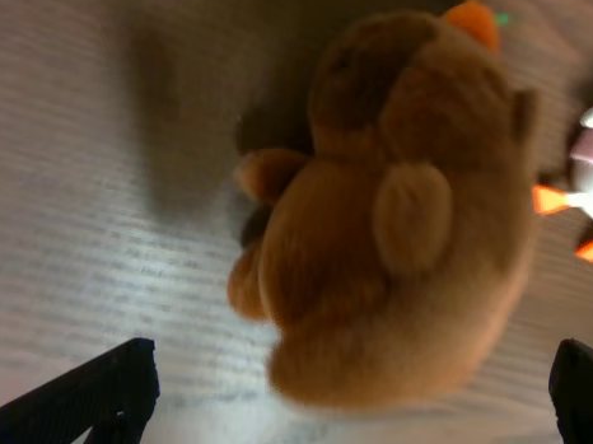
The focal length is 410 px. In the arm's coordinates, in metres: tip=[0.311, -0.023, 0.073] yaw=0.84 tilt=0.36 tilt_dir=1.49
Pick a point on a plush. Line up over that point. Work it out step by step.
Plush: at (383, 270)
Spot straight below the gripper: (341, 357)
Error right in the picture ≈ 0.010 m
Error up in the picture ≈ 0.021 m
Picture right, in the arm's axes = (cos(yaw), sin(yaw)) = (cos(0.84), sin(0.84)) = (0.667, 0.745)
Picture up, in the arm's axes = (-sin(yaw), cos(yaw)) = (-0.745, 0.667)
Move = error right * picture right + error up * picture up = 0.010 * (0.667, 0.745) + 0.021 * (-0.745, 0.667) = (-0.009, 0.021) m
New position = tip + move = (0.311, -0.023) + (-0.009, 0.021) = (0.302, -0.002) m
Length of the move = sqrt((-0.009)^2 + 0.021^2) = 0.023 m
Lined up before the move (within 0.02 m)? 0.023 >= 0.02, so no
